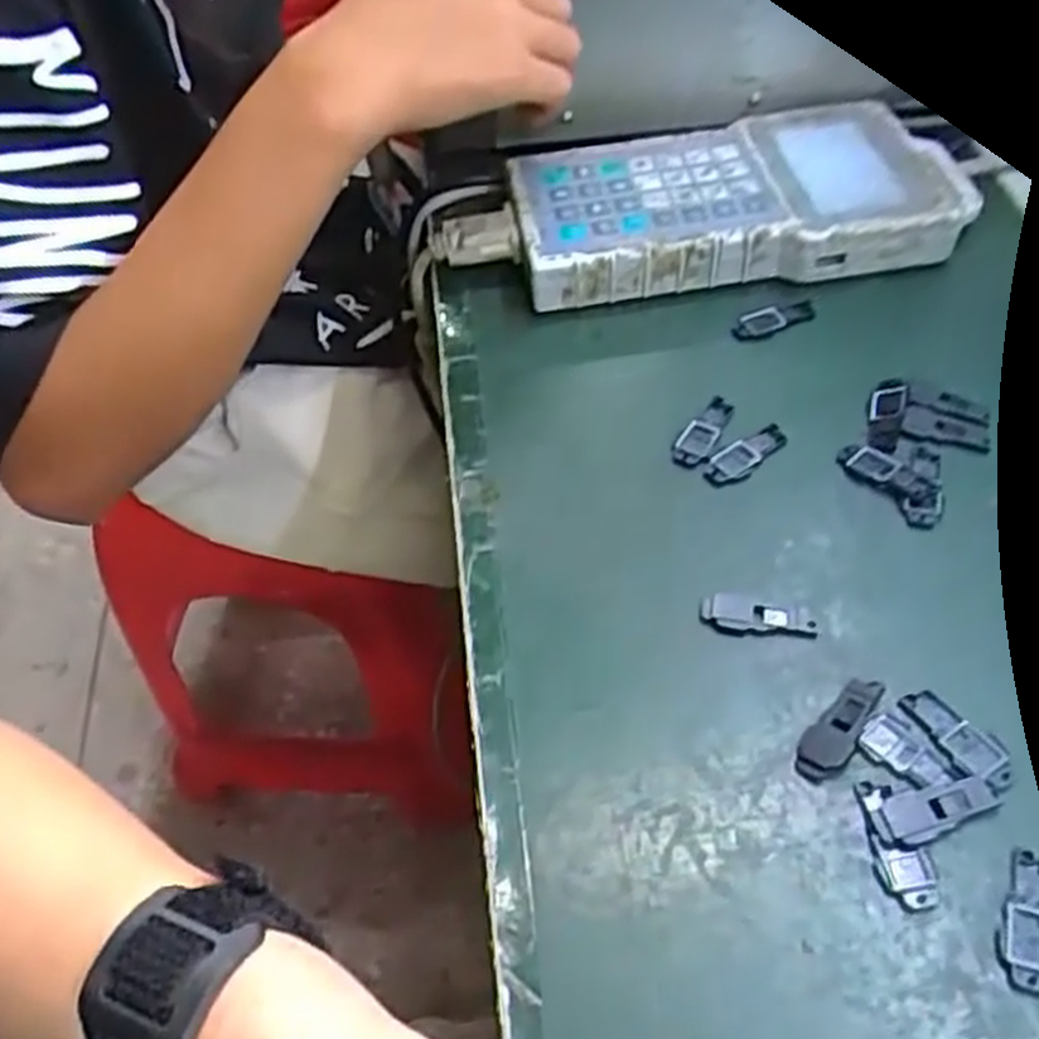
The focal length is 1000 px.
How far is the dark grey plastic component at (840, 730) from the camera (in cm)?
33.0
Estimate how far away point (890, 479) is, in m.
0.396
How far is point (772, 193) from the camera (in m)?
0.483
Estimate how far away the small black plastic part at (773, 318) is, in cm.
46.7
